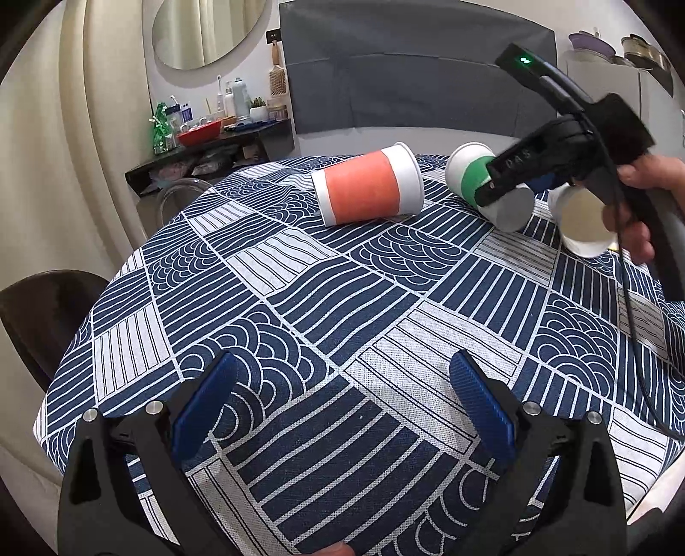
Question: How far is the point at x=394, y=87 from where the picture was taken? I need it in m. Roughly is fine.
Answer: Roughly 0.79 m.

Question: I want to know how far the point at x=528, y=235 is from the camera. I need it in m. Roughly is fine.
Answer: Somewhere near 0.22 m.

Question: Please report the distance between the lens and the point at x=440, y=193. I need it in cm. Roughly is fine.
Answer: Approximately 31 cm.

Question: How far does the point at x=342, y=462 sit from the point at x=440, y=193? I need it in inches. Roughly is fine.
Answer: Straight line: 12 in.

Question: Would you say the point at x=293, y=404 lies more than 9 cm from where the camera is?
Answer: Yep.

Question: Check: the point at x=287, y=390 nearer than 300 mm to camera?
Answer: Yep.

